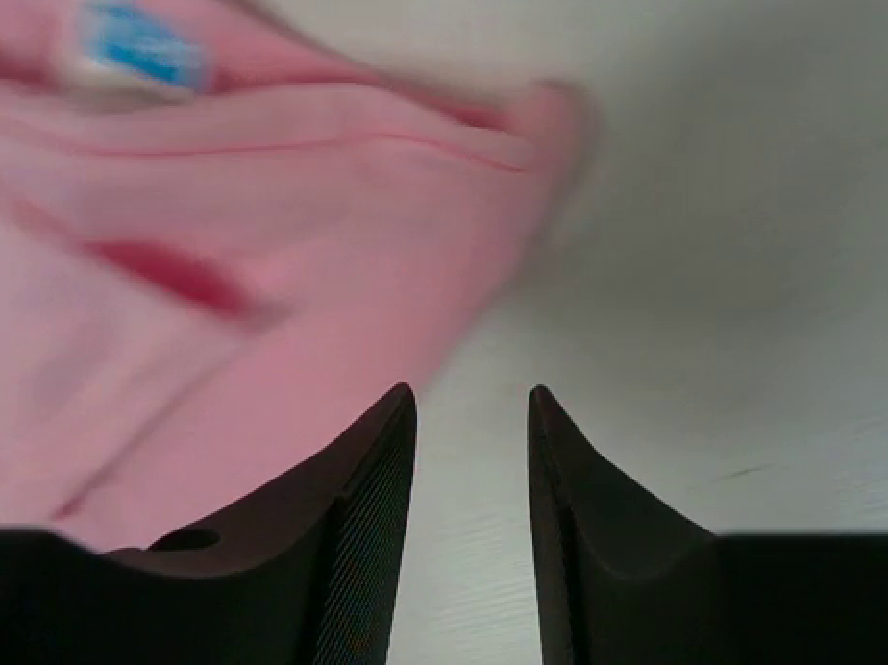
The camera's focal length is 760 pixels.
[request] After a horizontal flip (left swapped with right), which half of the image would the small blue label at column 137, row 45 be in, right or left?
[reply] Right.
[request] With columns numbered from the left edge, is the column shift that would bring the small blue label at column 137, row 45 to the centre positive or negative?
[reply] Positive.
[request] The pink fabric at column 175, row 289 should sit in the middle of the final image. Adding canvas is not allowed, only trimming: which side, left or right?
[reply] Right.
